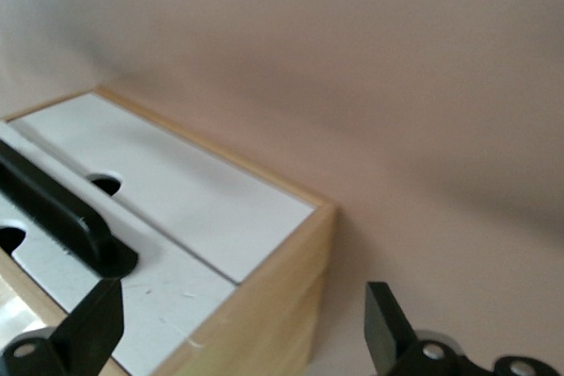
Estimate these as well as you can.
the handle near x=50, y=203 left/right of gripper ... left
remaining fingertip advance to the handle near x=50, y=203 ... 129 mm
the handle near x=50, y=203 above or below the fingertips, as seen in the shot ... above
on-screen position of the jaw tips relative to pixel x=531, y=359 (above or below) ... above
